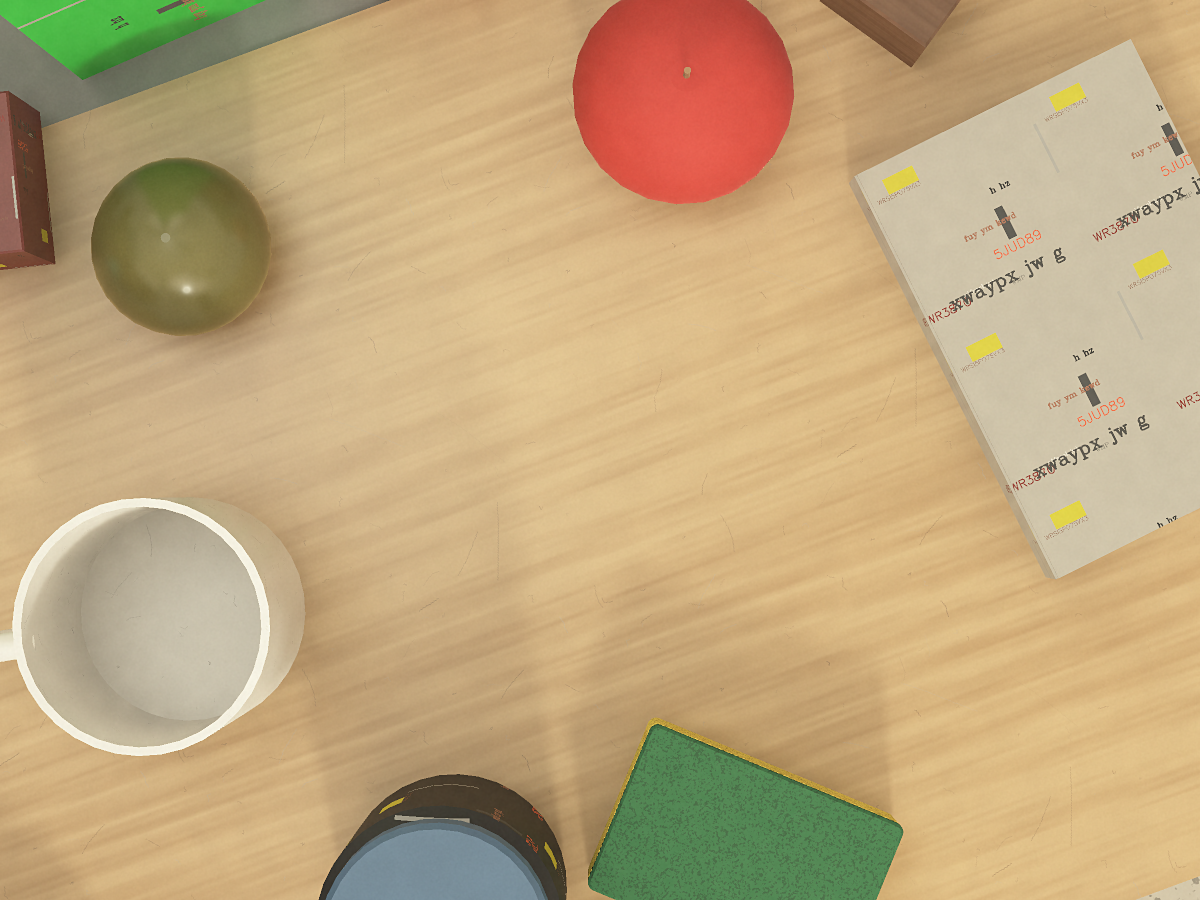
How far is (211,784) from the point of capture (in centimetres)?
94.0

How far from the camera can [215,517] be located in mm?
853

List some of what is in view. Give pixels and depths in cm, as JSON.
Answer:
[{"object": "sponge", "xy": [734, 829], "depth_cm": 90.7}, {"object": "book", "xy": [1061, 299], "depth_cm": 92.1}]

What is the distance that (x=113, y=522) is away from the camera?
90.1 cm

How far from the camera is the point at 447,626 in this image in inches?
37.05

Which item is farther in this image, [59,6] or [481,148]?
[481,148]

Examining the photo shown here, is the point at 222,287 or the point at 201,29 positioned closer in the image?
the point at 222,287

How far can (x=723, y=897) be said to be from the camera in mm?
906

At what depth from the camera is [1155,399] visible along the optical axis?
92.1 centimetres

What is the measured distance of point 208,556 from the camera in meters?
0.94

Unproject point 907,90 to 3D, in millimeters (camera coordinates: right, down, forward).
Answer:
(120, -140, 945)

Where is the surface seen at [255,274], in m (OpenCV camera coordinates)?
(-0.128, -0.065, 0.899)

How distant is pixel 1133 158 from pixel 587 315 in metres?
0.22

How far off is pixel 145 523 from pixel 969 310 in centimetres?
32.7

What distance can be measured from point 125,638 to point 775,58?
33.2cm

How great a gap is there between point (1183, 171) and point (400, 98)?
30.2cm

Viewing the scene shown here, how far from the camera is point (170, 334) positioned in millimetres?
907

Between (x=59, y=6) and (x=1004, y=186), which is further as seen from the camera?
(x=1004, y=186)
